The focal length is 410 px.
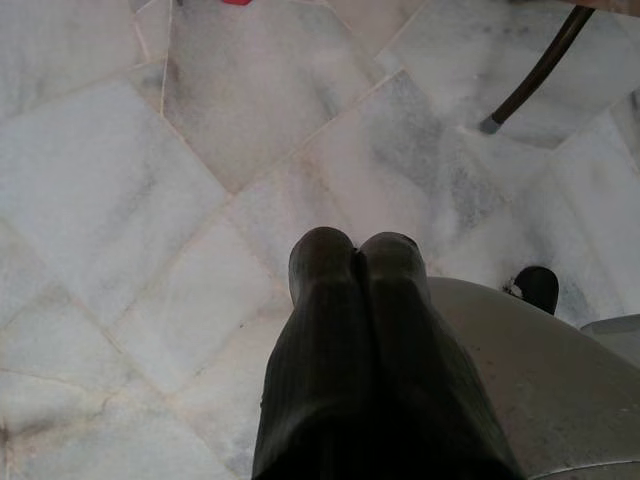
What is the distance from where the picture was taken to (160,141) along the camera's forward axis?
63.4cm

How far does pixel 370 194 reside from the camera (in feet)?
2.094

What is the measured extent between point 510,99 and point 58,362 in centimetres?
78.1

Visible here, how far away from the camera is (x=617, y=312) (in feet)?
2.105

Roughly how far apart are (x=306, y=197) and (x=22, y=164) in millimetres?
445

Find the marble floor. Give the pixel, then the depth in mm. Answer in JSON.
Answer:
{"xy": [120, 181], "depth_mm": 633}

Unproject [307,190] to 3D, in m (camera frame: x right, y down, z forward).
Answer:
(-0.020, -0.077, 0.636)

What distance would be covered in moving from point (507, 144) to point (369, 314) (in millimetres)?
663

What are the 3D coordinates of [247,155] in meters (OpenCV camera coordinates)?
(-0.113, -0.132, 0.635)

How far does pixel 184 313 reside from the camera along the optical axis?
0.631m

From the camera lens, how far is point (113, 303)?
0.631 m

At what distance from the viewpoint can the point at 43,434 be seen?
0.630 meters

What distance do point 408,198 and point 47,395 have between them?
63.8 cm

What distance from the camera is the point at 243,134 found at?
63.5cm

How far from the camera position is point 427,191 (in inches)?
25.18
